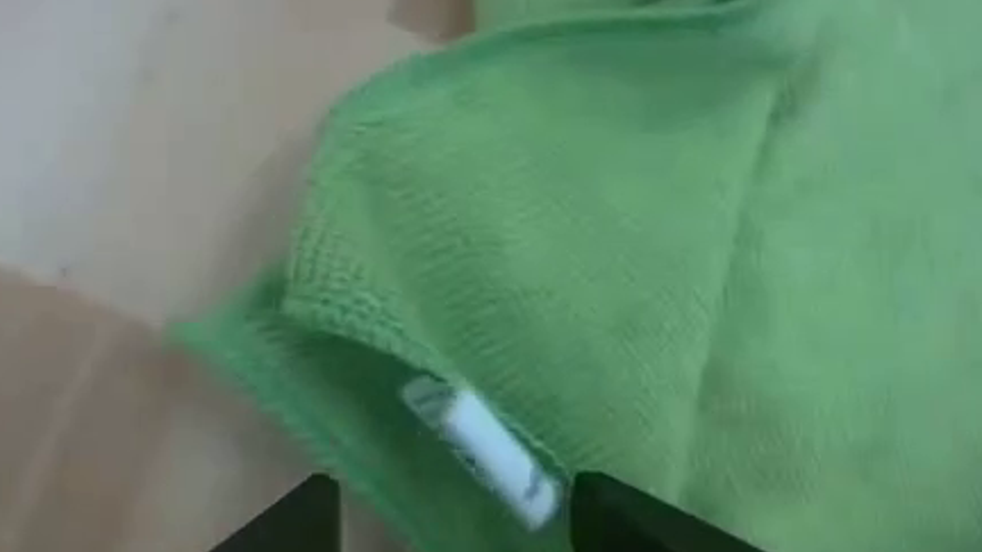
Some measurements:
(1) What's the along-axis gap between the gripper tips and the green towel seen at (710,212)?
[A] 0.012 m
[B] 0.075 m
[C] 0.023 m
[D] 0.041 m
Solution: D
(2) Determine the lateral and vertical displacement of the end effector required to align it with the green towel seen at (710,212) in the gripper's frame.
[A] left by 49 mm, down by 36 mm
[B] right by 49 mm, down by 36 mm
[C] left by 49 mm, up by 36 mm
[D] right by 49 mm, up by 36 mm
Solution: D
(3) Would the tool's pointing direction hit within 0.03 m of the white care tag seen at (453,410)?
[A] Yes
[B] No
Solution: A
